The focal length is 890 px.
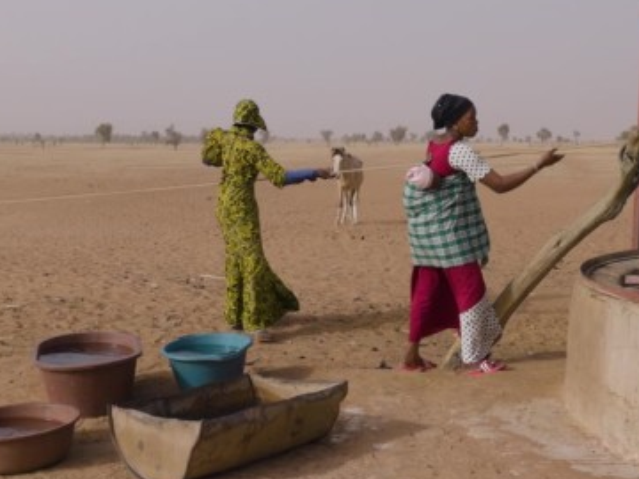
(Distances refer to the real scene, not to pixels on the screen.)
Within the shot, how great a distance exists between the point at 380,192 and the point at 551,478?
1979 centimetres

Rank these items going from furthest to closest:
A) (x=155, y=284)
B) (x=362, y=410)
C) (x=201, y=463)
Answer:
(x=155, y=284) → (x=362, y=410) → (x=201, y=463)

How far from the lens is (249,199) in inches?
260

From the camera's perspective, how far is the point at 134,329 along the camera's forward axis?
7.59 m

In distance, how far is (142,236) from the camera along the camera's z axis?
15020 millimetres

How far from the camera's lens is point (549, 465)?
164 inches

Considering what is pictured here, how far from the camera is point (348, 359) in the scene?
6550mm

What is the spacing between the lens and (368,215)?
18.0 metres

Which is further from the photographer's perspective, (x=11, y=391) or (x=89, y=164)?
(x=89, y=164)

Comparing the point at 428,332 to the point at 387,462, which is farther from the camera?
the point at 428,332

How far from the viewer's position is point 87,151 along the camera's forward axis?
52.8 meters

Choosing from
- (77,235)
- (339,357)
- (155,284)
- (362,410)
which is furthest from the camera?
(77,235)

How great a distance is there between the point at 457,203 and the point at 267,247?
8565 millimetres

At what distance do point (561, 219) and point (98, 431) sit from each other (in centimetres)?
1409

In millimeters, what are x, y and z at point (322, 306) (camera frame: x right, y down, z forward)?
(21, 652, 8704)

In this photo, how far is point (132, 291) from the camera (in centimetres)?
926

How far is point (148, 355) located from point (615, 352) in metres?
3.62

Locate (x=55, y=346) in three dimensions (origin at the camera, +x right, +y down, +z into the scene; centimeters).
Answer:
(-168, 68, 553)

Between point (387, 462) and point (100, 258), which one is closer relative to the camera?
point (387, 462)

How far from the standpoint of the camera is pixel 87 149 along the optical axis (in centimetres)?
5675

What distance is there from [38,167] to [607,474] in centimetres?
3278

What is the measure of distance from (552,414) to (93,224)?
13523 mm

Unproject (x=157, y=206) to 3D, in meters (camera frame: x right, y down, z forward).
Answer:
(-3.85, -0.78, 20.77)
